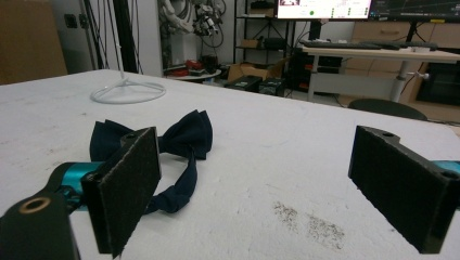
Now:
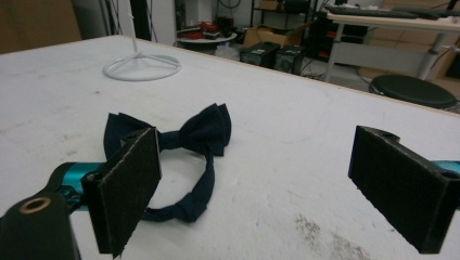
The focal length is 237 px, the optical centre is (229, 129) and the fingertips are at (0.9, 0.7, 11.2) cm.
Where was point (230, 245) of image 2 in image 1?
[212, 230]
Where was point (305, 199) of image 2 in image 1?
[283, 190]
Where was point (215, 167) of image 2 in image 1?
[198, 168]
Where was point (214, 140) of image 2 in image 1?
[196, 145]
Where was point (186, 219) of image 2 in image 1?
[169, 208]
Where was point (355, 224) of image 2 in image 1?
[329, 207]
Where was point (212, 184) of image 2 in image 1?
[194, 181]
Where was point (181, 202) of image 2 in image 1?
[165, 192]
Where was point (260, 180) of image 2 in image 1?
[241, 177]
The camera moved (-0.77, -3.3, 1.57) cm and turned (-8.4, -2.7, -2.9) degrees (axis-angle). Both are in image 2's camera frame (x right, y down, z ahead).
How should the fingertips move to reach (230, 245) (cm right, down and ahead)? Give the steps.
In image 1: (212, 230)
Lens distortion: small
With the camera's turn undone = (212, 230) rotated by (8.4, 2.7, 2.9) degrees = (220, 190)
Shift in y = 190 − 245 = -55 px
Pixels from centre = 190 − 129 = 61 px
Depth = (focal length × move down − pixels from centre × move ahead) / shift = (237 × (-3.3) − 61 × 1.57) / (-55) = (-782.1 − 95.77) / (-55) = -877.87 / (-55) = 16.0 cm
Right of the camera = (x − centre x) × depth / focal length = (230 − 229) × 16.0 / 237 = 0.1 cm
Down from the camera = (y − centre y) × depth / focal length = (245 − 129) × 16.0 / 237 = 7.8 cm
From the fingertips = (right, down, depth) − fingertips = (0.1, 7.8, 16.0) − (0.9, 0.7, 11.2) = (-0.8, 7.1, 4.8) cm
Between the fingers? no
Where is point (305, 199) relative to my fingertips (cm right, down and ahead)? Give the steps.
In image 1: (283, 190)
Lens distortion: small
With the camera's turn undone = (283, 190) rotated by (8.4, 2.7, 2.9) degrees = (291, 157)
Shift in y = 157 − 199 = -42 px
Pixels from centre = 157 − 129 = 28 px
Depth = (focal length × move down − pixels from centre × move ahead) / shift = (237 × (-3.3) − 28 × 1.57) / (-42) = (-782.1 − 43.96) / (-42) = -826.06 / (-42) = 19.7 cm
Right of the camera = (x − centre x) × depth / focal length = (305 − 229) × 19.7 / 237 = 6.3 cm
Down from the camera = (y − centre y) × depth / focal length = (199 − 129) × 19.7 / 237 = 5.8 cm
From the fingertips = (right, down, depth) − fingertips = (6.3, 5.8, 19.7) − (0.9, 0.7, 11.2) = (5.4, 5.1, 8.5) cm
Between the fingers? no
